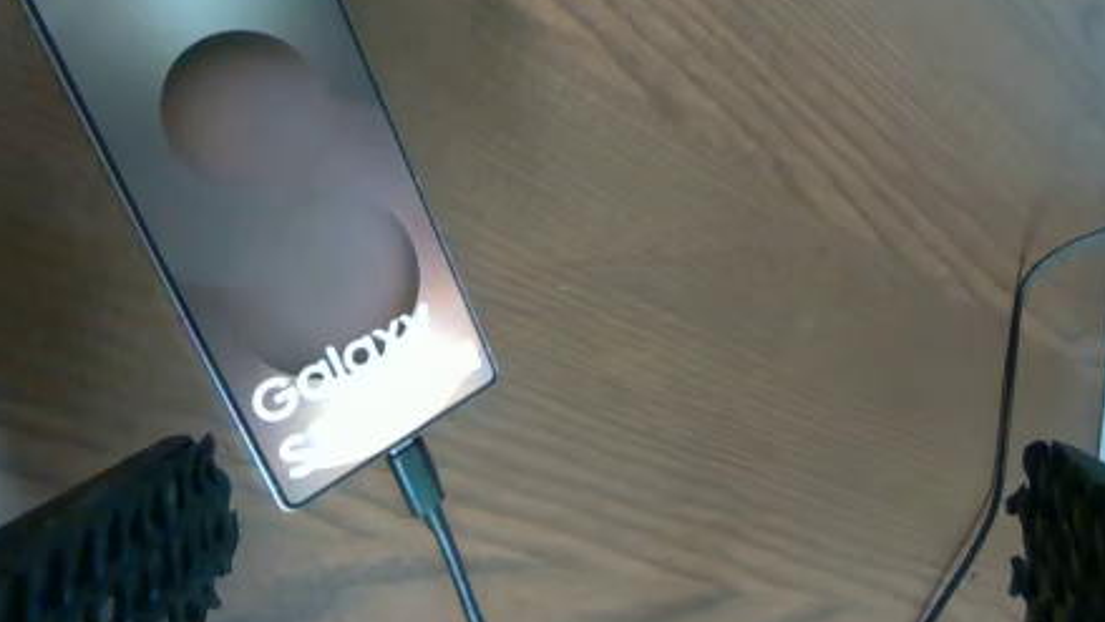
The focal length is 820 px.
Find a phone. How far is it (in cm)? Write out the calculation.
Location: (192, 23)
Edges: (147, 244), (392, 122)
Size in pixels = sqrt((392 - 147)^2 + (244 - 122)^2) = 274 px
Physical size: about 7.6 cm
Distance from the camera = focal length * physical size / size in pixels = 820 * 7.6 / 274 = 22.7 cm
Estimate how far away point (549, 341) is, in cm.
30.4
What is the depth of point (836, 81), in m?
0.424
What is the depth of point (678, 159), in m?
0.350
